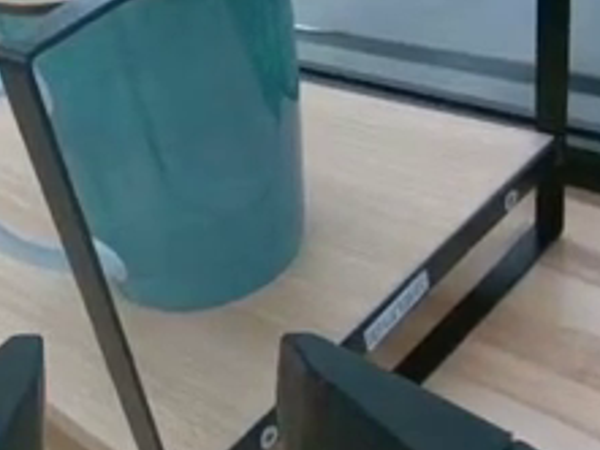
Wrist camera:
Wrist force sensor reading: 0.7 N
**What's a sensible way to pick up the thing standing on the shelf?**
Grip it gently, keeping it upright

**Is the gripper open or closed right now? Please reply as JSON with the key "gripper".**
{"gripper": "open"}

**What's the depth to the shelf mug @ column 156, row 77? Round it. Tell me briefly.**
25 centimeters from the camera.

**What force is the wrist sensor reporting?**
0.7 N

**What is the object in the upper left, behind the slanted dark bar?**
A teal mug

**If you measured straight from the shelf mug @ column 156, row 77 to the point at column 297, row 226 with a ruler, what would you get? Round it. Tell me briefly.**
9 centimeters

